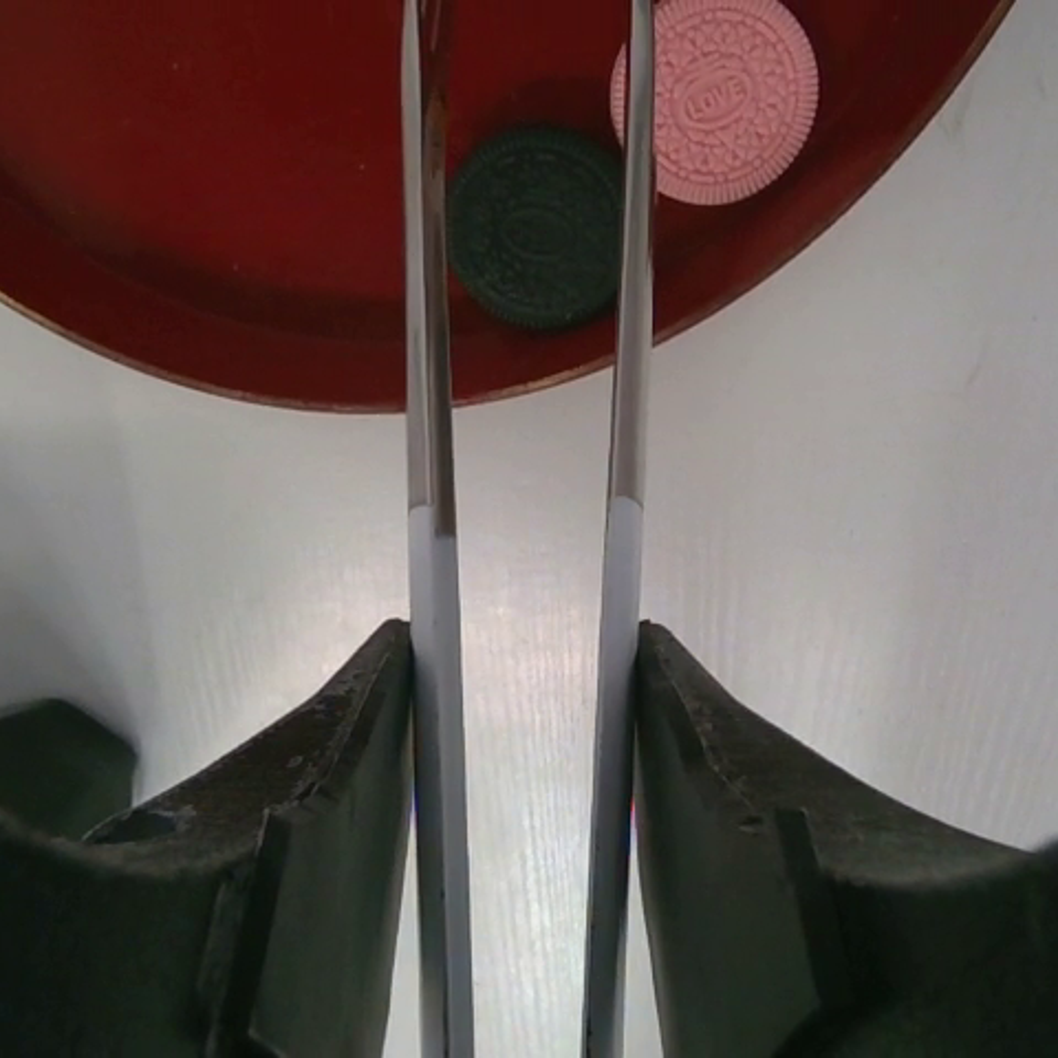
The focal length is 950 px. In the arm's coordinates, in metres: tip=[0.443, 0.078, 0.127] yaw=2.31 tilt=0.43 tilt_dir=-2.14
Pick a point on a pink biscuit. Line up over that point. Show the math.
Pink biscuit: at (739, 78)
Spot straight below the gripper: (579, 393)
Offset right in the picture: about 0.033 m
Offset up in the picture: about 0.077 m
Picture right, in the arm's axes = (cos(yaw), sin(yaw)) = (cos(2.31), sin(2.31)) = (-0.674, 0.739)
Picture up, in the arm's axes = (-sin(yaw), cos(yaw)) = (-0.739, -0.674)
Move = offset right * picture right + offset up * picture up = 0.033 * (-0.674, 0.739) + 0.077 * (-0.739, -0.674) = (-0.079, -0.028) m
Goal = tip + move = (0.443, 0.078) + (-0.079, -0.028) = (0.364, 0.050) m
Distance to move = sqrt((-0.079)^2 + (-0.028)^2) = 0.084 m
Already lined up (within 0.02 m)? 0.084 >= 0.02, so no
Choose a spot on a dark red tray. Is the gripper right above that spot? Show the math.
Dark red tray: at (128, 155)
Spot straight below the gripper: (579, 393)
Offset right in the picture: about -0.112 m
Offset up in the picture: about 0.058 m
Picture right, in the arm's axes = (cos(yaw), sin(yaw)) = (cos(2.31), sin(2.31)) = (-0.674, 0.739)
Picture up, in the arm's axes = (-sin(yaw), cos(yaw)) = (-0.739, -0.674)
Move = offset right * picture right + offset up * picture up = -0.112 * (-0.674, 0.739) + 0.058 * (-0.739, -0.674) = (0.033, -0.122) m
Goal = tip + move = (0.443, 0.078) + (0.033, -0.122) = (0.476, -0.044) m
Distance to move = sqrt(0.033^2 + (-0.122)^2) = 0.126 m
Lined up (within 0.02 m)? 0.126 >= 0.02, so no
